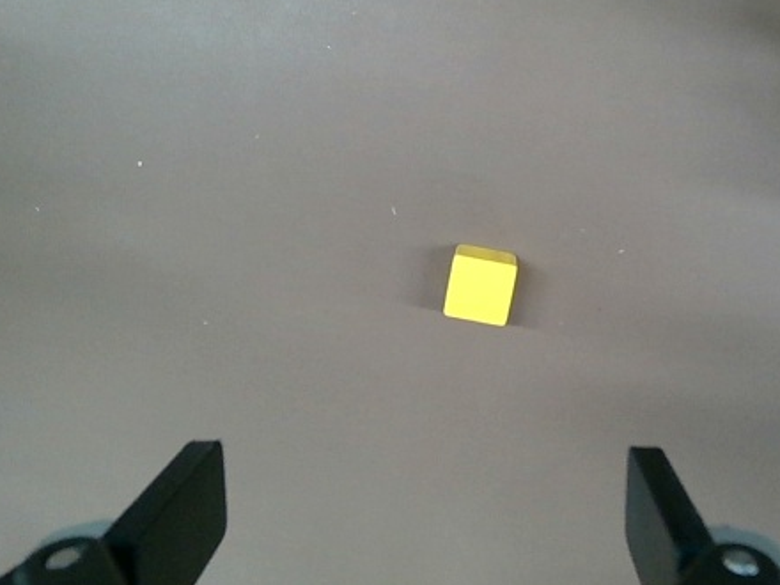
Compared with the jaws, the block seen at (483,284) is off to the right.
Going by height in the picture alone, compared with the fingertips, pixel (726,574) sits lower.
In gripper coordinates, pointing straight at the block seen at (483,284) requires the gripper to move down.
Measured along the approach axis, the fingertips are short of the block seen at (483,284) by 36.5 cm.
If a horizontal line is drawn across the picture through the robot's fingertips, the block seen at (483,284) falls above it.
